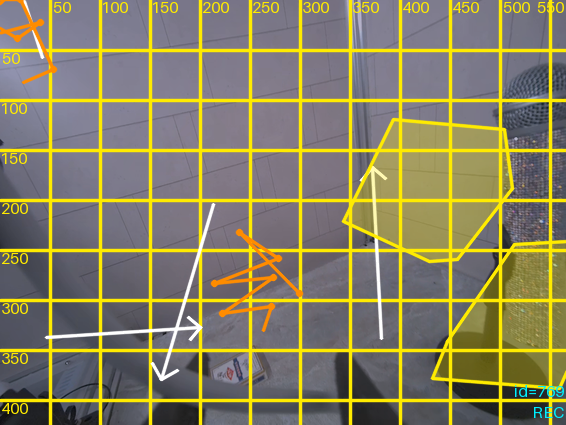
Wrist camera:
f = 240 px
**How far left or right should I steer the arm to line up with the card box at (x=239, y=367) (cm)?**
5.9 cm to the left

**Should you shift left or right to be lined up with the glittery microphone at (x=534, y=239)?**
Right

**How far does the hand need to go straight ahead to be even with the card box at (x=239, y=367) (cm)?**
20.4 cm

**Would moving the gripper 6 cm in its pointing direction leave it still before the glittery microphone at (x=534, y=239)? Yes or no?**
Yes

